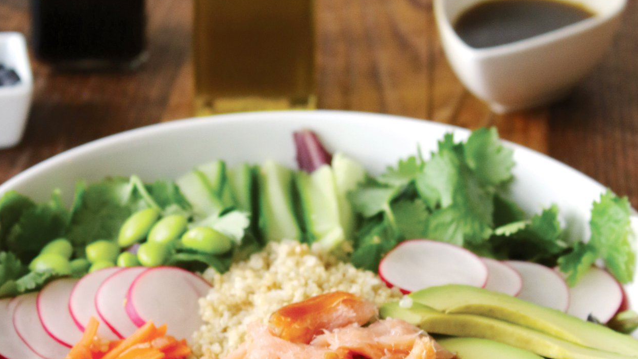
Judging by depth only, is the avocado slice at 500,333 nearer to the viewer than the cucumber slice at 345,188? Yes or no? yes
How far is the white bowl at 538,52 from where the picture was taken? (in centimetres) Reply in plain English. The z-distance from the camera to the white bowl at 538,52 is 61.9 cm.
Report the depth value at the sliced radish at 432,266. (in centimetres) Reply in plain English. From where the picture was taken, the sliced radish at 432,266 is about 50.6 cm away.
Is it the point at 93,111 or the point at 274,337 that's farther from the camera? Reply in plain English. Between the point at 93,111 and the point at 274,337, the more distant from the lens is the point at 93,111.
